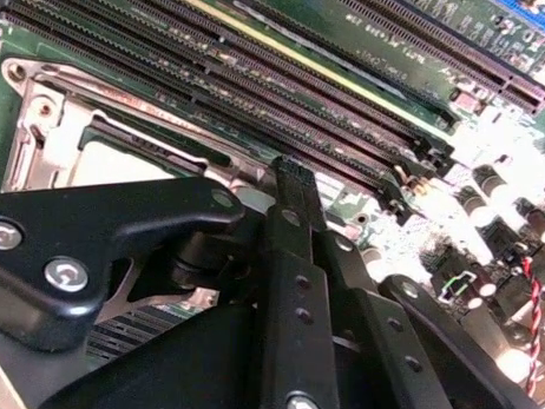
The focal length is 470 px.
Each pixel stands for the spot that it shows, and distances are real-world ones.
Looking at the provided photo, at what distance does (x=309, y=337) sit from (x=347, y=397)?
0.041ft

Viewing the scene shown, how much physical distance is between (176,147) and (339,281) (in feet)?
0.244

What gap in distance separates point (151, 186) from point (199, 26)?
0.185 ft

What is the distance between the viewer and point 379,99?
0.422 feet

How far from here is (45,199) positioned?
0.279 feet

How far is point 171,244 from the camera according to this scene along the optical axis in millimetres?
106

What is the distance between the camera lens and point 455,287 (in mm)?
173

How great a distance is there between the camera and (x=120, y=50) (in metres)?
0.139

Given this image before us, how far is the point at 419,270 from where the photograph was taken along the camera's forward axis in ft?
0.608

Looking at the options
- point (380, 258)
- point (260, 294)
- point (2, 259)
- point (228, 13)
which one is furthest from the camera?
point (380, 258)

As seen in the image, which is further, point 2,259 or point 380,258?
point 380,258

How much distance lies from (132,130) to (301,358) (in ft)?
0.338

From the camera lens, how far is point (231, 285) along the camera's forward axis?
111mm

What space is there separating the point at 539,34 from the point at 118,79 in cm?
12.8

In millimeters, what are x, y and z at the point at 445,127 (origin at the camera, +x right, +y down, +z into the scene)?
(48, -21, 134)

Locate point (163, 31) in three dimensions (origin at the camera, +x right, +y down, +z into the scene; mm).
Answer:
(-32, -51, 137)

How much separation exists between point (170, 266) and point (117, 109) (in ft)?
0.214

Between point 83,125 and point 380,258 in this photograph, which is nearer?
point 83,125

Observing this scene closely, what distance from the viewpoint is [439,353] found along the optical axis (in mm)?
107

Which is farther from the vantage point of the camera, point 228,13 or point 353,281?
point 228,13

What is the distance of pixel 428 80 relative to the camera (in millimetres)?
149

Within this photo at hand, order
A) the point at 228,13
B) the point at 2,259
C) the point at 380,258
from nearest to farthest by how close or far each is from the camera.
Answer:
the point at 2,259 < the point at 228,13 < the point at 380,258

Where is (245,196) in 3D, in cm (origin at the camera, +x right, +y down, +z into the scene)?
(-0.7, -0.2, 12.9)
